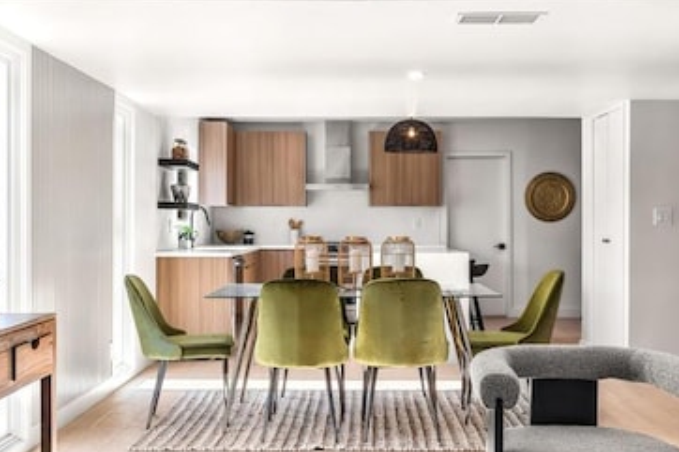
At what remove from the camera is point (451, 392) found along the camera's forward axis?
5.65 meters

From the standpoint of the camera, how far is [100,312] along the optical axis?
5.50m

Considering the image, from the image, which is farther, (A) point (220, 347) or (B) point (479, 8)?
(A) point (220, 347)

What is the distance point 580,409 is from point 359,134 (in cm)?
701

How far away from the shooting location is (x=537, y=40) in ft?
13.9

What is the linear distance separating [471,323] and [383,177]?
9.76ft

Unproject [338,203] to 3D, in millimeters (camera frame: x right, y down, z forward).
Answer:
(-8, -256, 9603)

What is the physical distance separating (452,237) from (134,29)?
20.7 feet

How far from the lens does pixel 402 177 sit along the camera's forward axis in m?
9.34

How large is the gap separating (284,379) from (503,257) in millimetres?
4739

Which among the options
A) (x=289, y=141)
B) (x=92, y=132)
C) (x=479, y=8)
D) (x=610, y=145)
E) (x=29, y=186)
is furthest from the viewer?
(x=289, y=141)

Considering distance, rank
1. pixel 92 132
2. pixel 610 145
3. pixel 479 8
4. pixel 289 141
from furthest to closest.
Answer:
pixel 289 141
pixel 610 145
pixel 92 132
pixel 479 8

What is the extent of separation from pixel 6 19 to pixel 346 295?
2292 millimetres

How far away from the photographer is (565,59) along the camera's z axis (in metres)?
4.75

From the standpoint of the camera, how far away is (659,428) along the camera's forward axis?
4580mm

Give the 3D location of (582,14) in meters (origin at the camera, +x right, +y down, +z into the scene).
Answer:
(1.06, -0.93, 3.68)

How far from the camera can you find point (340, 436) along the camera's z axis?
14.8 feet

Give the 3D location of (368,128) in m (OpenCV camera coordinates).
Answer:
(0.33, -1.10, 9.56)

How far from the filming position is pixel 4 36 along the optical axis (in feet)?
13.2

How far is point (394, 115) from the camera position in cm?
757

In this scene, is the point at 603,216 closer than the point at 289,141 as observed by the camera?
Yes

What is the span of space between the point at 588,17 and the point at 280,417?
278cm

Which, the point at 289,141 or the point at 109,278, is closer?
the point at 109,278
